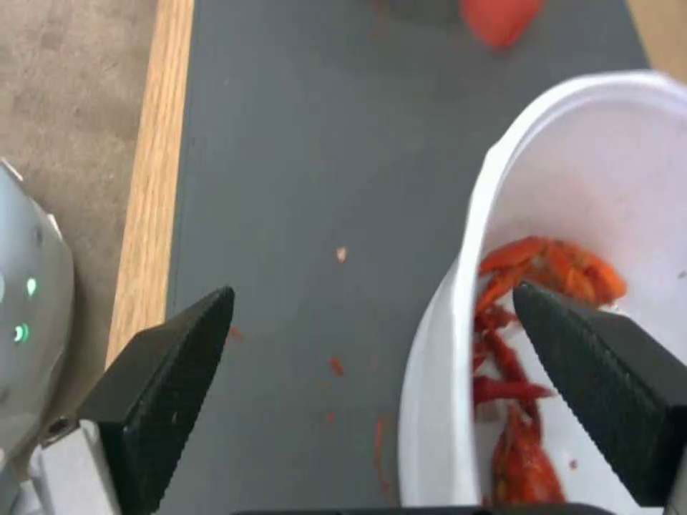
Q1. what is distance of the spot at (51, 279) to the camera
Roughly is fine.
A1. 72 centimetres

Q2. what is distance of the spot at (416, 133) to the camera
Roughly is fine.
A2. 23 centimetres

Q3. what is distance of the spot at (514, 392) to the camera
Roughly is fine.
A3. 17 centimetres

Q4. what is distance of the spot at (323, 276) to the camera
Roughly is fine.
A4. 19 centimetres

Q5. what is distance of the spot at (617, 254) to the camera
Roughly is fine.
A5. 20 centimetres

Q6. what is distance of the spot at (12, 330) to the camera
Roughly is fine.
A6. 64 centimetres

